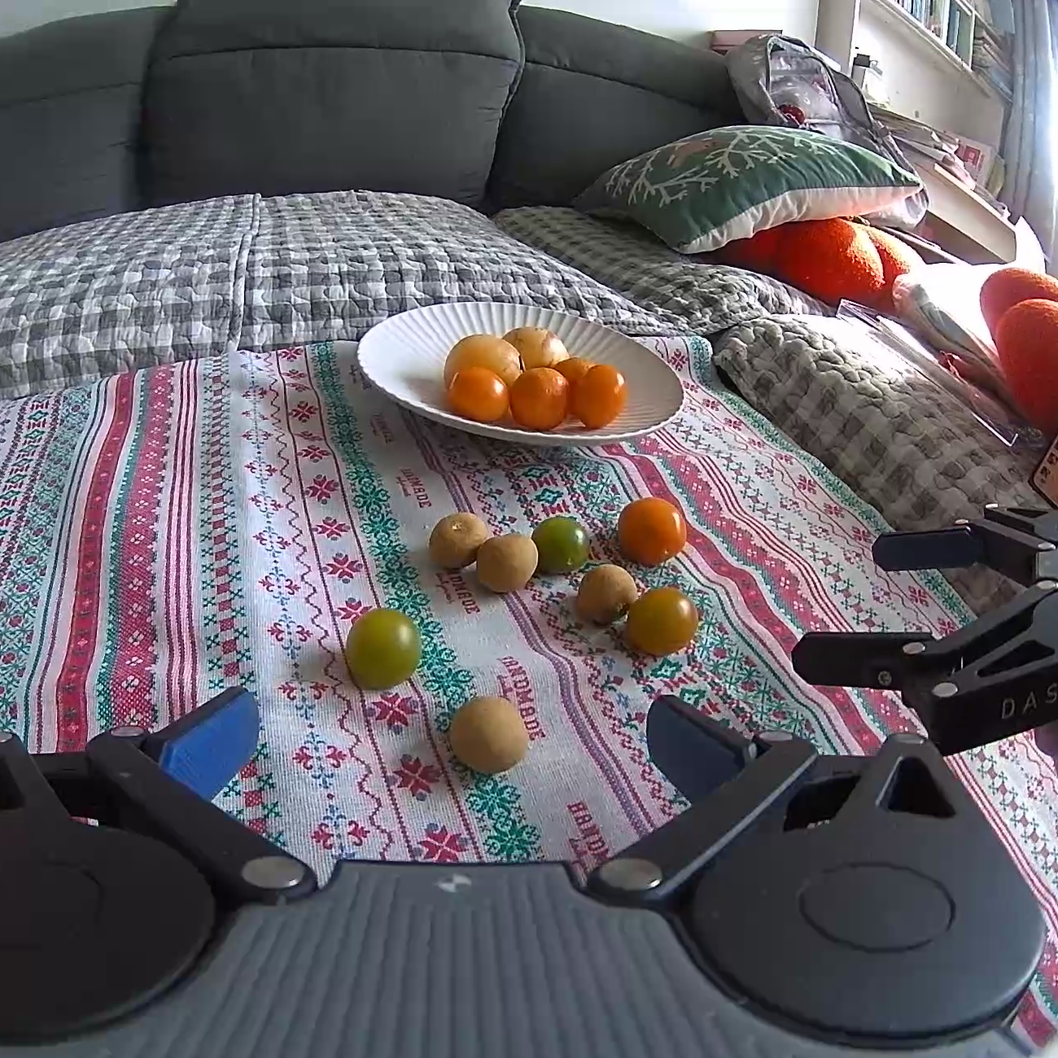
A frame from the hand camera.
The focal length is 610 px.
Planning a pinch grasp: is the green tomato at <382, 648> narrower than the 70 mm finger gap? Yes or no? yes
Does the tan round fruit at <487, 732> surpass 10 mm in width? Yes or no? yes
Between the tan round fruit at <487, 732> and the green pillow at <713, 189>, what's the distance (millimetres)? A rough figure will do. 629 mm
